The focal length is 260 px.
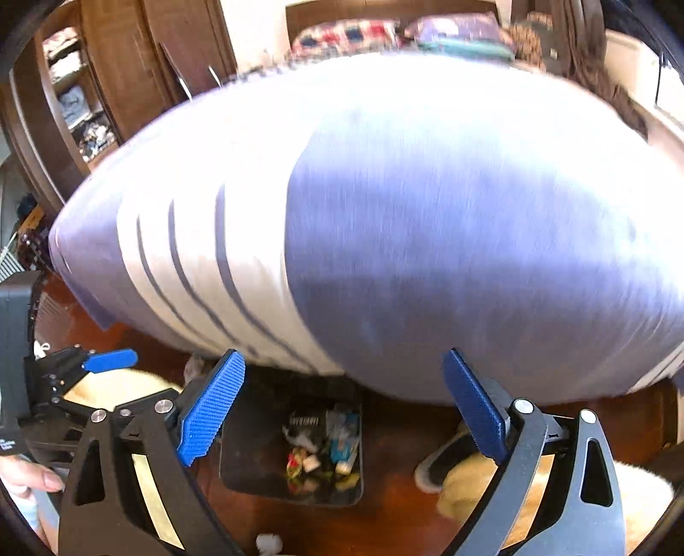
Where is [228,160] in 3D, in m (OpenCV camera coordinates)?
(-0.082, -0.089, 0.166)

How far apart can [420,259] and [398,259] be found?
0.011 metres

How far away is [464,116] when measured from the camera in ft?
0.501

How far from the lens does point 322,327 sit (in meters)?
0.168

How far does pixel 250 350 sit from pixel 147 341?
646 millimetres

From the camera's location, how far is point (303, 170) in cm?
13.9

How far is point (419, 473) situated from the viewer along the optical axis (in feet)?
1.279

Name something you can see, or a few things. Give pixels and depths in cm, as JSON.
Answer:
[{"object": "purple-and-white striped cover", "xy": [385, 223], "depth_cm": 12.6}]

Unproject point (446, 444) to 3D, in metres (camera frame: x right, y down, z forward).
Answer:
(0.199, 0.307, 0.402)

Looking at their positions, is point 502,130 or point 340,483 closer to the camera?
point 502,130

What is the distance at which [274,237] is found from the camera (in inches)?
5.61

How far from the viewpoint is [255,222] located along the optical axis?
144mm

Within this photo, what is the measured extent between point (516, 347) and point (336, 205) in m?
0.130

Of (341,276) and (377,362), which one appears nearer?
(341,276)

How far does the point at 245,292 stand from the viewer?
165mm

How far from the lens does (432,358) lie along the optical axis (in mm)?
154

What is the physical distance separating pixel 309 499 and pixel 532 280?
1.683 feet
